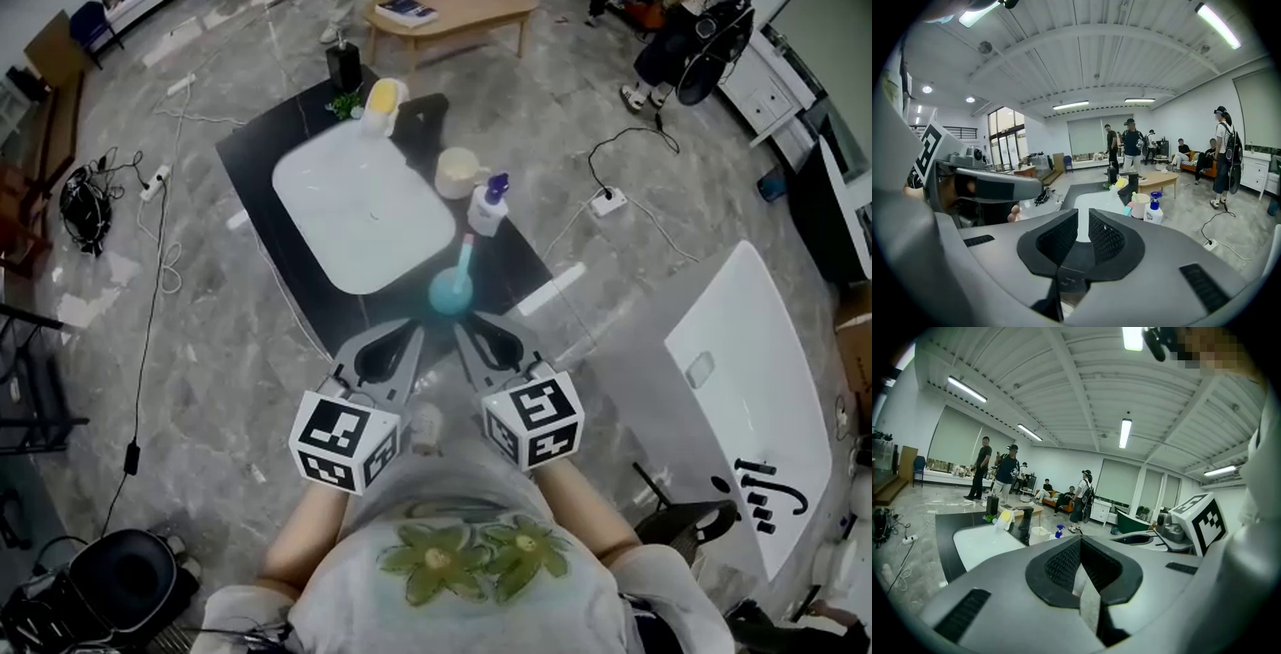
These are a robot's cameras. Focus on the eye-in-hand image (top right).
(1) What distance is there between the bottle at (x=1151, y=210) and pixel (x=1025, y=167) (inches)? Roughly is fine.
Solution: 117 in
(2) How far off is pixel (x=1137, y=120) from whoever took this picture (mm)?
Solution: 4188 mm
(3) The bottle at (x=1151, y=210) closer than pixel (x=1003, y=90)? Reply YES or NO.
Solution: YES
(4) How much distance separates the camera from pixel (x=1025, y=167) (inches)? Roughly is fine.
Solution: 102 in
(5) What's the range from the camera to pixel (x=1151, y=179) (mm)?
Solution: 1315 mm
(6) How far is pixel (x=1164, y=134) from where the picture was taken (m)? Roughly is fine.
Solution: 3.29 m
